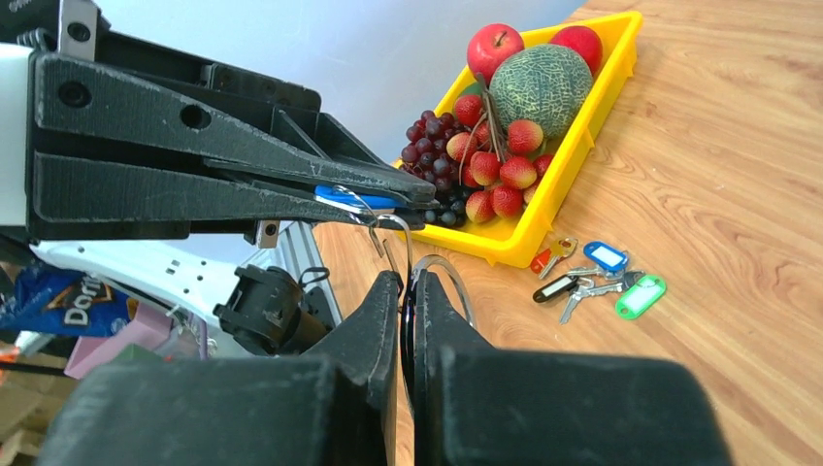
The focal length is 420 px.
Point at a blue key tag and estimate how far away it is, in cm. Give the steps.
Location: (609, 257)
Edges: (584, 246), (625, 267)
Size in pixels = sqrt((625 - 584)**2 + (267 - 246)**2) = 46 px
Physical size ~ 4.5 cm
Distance = focal length * physical size / size in pixels = 420 * 4.5 / 46 = 41.1 cm
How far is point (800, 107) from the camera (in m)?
0.395
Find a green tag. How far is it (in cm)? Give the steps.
Location: (643, 293)
Edges: (619, 316), (660, 278)
Size in pixels = sqrt((660 - 619)**2 + (316 - 278)**2) = 56 px
Physical size ~ 4.9 cm
Distance = focal length * physical size / size in pixels = 420 * 4.9 / 56 = 36.8 cm
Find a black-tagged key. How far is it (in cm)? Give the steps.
Location: (558, 286)
Edges: (534, 299), (578, 277)
Size in pixels = sqrt((578 - 534)**2 + (299 - 277)**2) = 49 px
Physical size ~ 4.8 cm
Distance = focal length * physical size / size in pixels = 420 * 4.8 / 49 = 41.1 cm
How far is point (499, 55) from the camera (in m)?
0.538
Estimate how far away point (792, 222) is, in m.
0.340
